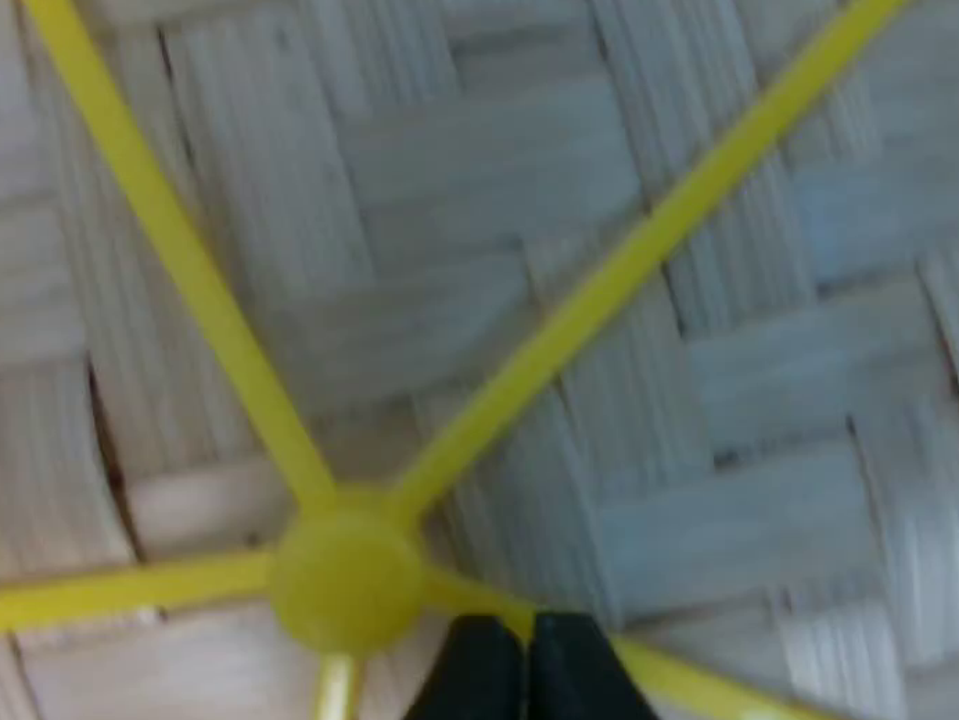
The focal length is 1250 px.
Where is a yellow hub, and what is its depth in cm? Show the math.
Pixel: (347, 568)
Opposite edges: (290, 635), (400, 525)
Size in the image = √((400 - 290)² + (635 - 525)²) = 156 px
Actual size ≈ 1.4 cm
Distance from the camera = focal length × actual size / size in the image = 1250 × 1.4 / 156 = 11.2 cm
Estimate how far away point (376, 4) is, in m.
0.11
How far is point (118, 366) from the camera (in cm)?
11.1
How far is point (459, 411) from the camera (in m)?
0.12
